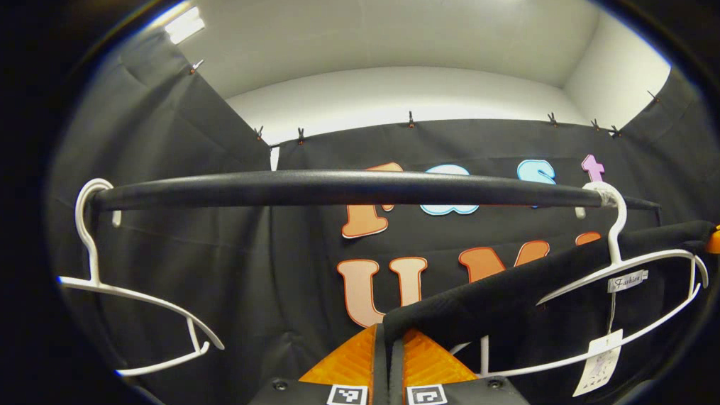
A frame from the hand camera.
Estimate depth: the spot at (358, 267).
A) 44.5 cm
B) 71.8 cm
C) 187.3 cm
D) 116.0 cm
B
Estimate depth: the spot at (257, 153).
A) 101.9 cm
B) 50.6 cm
A
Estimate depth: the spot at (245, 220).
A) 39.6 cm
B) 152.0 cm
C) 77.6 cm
C
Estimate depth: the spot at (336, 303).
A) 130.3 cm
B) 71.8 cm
B
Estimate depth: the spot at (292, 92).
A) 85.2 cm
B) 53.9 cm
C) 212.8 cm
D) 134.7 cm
C
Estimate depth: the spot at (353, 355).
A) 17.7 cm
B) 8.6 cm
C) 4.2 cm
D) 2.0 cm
B
